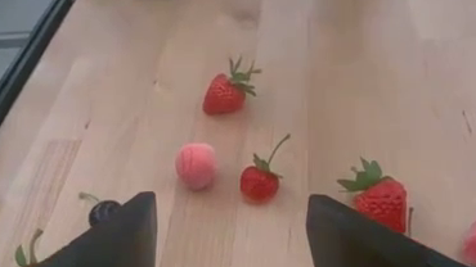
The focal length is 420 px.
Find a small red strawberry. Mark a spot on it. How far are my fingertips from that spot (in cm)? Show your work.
Where the fingertips would meet: at (234, 225), depth ≈ 10.9 cm
Small red strawberry: at (227, 91), depth ≈ 34.1 cm
Ahead = object depth - fingertip depth = 34.1 - 10.9 = 23.2 cm
Right of the fingertips ≈ 1.7 cm
Down from the fingertips ≈ -7.0 cm
Distance = sqrt(ahead^2 + right^2 + down^2) = sqrt(23.2^2 + 1.7^2 + (-7.0)^2) = 24.3 cm
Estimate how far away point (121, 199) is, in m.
0.318
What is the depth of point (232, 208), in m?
0.296
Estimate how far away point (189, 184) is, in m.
0.305
